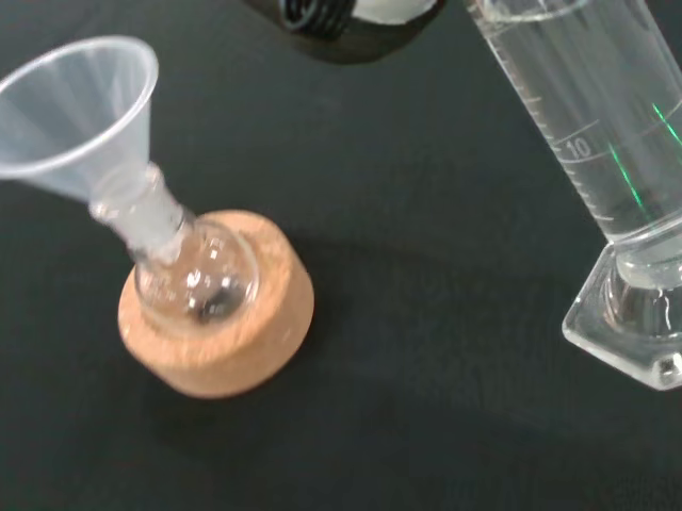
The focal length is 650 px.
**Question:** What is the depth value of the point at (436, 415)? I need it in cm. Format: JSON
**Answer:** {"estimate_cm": 25}

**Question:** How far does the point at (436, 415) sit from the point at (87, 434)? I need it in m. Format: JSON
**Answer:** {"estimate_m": 0.15}

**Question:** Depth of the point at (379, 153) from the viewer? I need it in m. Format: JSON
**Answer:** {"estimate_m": 0.33}

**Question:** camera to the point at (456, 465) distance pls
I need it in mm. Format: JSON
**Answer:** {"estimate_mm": 235}

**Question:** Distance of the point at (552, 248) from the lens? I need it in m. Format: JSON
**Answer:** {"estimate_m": 0.27}

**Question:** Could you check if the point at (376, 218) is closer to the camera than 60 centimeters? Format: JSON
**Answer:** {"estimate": true}

